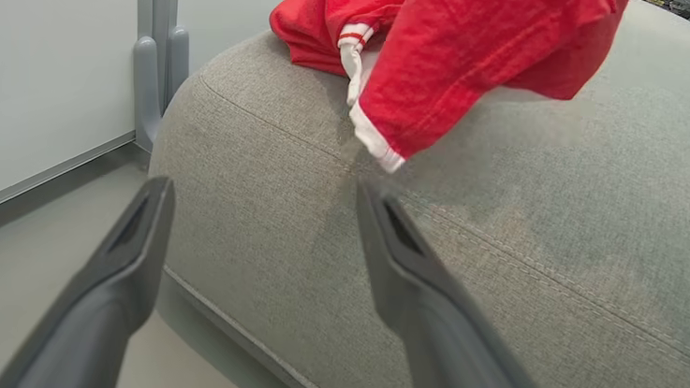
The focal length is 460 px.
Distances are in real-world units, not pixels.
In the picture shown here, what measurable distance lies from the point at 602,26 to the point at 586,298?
0.160 metres

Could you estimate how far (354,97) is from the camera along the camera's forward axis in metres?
0.327

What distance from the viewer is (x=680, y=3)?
2.516 meters

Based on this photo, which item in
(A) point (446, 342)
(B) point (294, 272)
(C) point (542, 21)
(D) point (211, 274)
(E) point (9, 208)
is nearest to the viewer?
(A) point (446, 342)

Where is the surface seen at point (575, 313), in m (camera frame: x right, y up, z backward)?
(0.138, -0.072, -0.311)

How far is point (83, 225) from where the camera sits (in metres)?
0.618

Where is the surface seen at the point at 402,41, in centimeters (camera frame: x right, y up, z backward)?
(3.2, 8.7, -26.5)

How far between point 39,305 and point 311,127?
1.391 feet

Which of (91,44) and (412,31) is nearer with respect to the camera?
(412,31)

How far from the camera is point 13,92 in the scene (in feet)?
1.564

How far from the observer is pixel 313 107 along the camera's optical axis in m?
0.371

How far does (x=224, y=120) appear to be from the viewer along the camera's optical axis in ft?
1.232

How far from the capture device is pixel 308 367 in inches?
16.44

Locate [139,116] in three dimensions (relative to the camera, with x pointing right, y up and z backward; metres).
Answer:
(-0.329, 0.126, -0.685)

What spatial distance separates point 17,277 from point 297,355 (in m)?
0.391

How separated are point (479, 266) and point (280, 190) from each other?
149 mm

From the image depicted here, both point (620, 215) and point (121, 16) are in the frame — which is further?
point (121, 16)

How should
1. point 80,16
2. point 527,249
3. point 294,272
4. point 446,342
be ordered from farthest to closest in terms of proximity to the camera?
point 80,16 > point 294,272 > point 527,249 > point 446,342

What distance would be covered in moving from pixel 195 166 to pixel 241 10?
1.693 feet

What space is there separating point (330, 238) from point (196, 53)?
54.1 cm

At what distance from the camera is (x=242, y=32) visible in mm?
832

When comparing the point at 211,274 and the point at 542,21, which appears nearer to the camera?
the point at 542,21

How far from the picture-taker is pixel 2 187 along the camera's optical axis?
52.6cm
